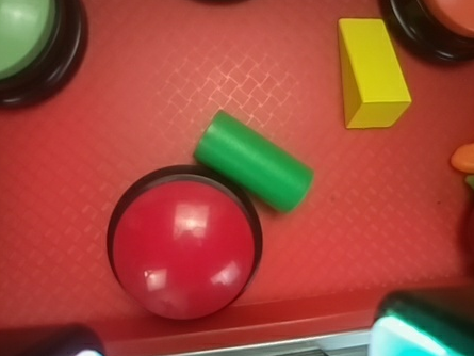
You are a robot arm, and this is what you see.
Would the green cylinder seen at (231,148) go between two walls 0.05 meters apart? Answer in JSON. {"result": true}
What's the range from the camera to the green cylinder seen at (231,148) in m? Answer in JSON. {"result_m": 0.174}
Tell me if the yellow block would slide into a 0.06 meters opening without touching the sides. Answer in JSON. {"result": true}
Measure the yellow block for me, longest side. In m, please. Answer in JSON. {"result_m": 0.063}
Checking: how far is the green cylinder seen at (231,148) from the red button seen at (185,241) in m? Answer in JSON. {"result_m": 0.051}
